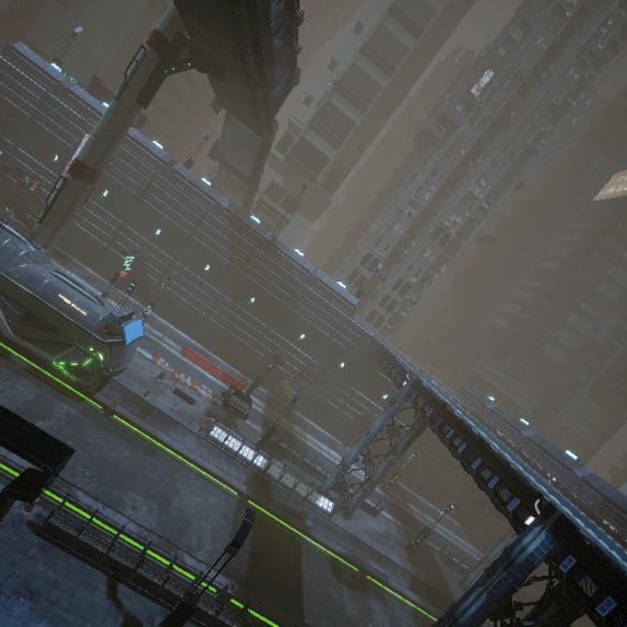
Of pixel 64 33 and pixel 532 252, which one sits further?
pixel 532 252

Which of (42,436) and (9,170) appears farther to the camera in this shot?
(9,170)

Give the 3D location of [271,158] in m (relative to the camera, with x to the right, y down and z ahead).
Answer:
(-6.91, -24.80, 56.28)

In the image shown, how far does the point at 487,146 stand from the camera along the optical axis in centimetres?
5121

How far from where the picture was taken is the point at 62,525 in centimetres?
1209

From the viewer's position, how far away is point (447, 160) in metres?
49.7

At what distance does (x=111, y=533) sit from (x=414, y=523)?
95.3 feet

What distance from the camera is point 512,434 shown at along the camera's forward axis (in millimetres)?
33916

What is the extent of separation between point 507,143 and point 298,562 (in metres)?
55.7

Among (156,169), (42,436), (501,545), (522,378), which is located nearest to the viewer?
(42,436)

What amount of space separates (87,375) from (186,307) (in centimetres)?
1713

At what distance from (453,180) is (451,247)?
9436 millimetres

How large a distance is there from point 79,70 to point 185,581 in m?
54.3

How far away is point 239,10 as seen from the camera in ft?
50.6

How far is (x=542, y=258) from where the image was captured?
6262 centimetres

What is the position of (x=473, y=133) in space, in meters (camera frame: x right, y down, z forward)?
(21.82, -24.63, 49.32)

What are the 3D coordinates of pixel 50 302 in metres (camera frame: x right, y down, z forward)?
(-14.41, -0.62, 18.53)

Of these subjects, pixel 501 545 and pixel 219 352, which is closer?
pixel 501 545

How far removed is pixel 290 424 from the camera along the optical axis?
34.9 m

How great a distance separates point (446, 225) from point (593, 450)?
42.6m

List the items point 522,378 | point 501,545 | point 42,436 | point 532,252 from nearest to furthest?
point 42,436
point 501,545
point 522,378
point 532,252

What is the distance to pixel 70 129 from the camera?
32.8 metres

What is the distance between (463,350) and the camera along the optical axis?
2568 inches
